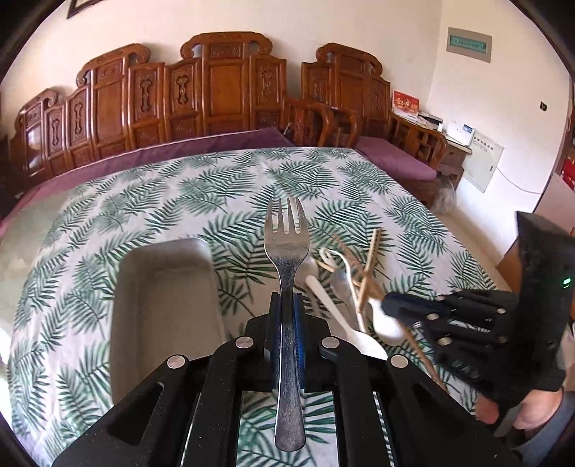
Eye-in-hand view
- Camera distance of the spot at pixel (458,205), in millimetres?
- 1424 millimetres
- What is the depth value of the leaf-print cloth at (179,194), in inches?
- 16.6 inches
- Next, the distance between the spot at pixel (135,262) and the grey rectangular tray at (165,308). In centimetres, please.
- 7.2 centimetres
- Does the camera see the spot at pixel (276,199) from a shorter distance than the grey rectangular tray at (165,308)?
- nope
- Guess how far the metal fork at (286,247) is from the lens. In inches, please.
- 5.7 inches
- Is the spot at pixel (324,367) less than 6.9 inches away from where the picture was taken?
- yep
